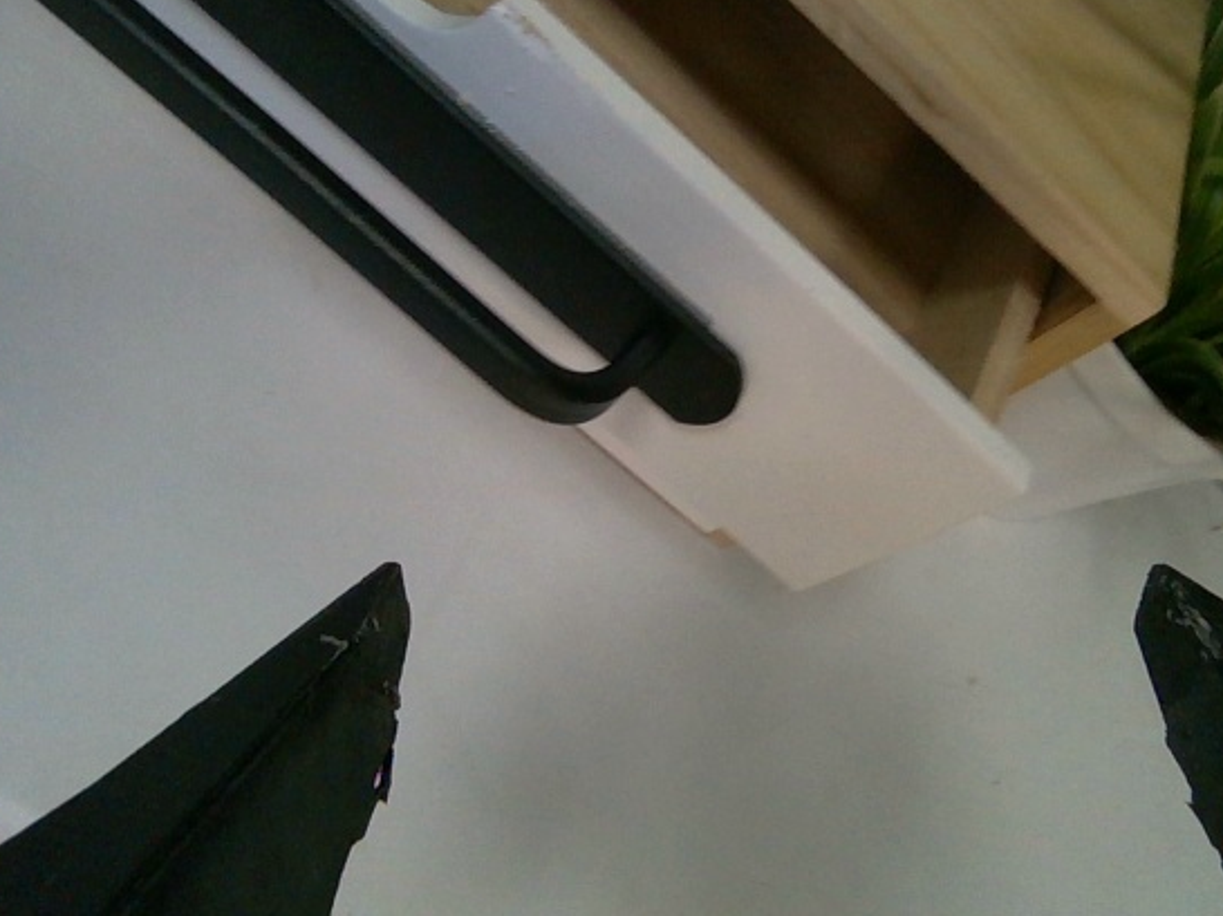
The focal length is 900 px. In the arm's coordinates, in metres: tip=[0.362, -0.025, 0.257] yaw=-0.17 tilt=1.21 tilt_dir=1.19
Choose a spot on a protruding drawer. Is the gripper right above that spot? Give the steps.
Protruding drawer: pixel (829, 435)
Going straight down, the gripper lands at: (320, 855)
Error right in the image ≈ 0.054 m
Error up in the image ≈ 0.065 m
Image right, in the arm's axes = (cos(yaw), sin(yaw)) = (cos(-0.17), sin(-0.17)) = (0.986, -0.169)
Image up, in the arm's axes = (-sin(yaw), cos(yaw)) = (0.169, 0.986)
Move = error right × image right + error up × image up = 0.054 × (0.986, -0.169) + 0.065 × (0.169, 0.986) = (0.064, 0.055) m
Goal = tip + move = (0.362, -0.025) + (0.064, 0.055) = (0.426, 0.030) m
Length of the move = √(0.064² + 0.055²) = 0.084 m
Lined up (within 0.02 m)? 0.084 ≥ 0.02, so no
